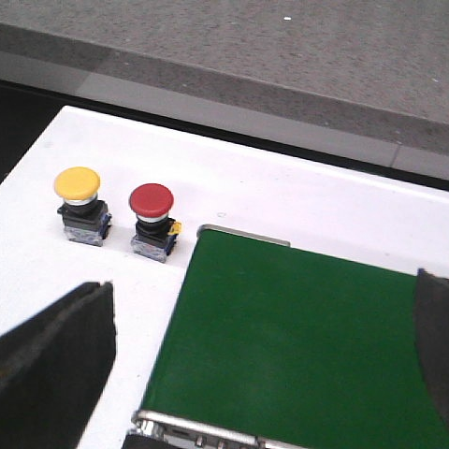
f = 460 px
What is the camera-frame offset (left/right, up/down, forward/back) of the red-capped button @ (152,200) relative to the yellow button @ (77,182)?
Answer: Right 6.5cm, then down 1.5cm, then back 0.3cm
Is the red-capped button @ (152,200) too wide to grasp if the fingers open to 8cm? (Y/N)
Answer: N
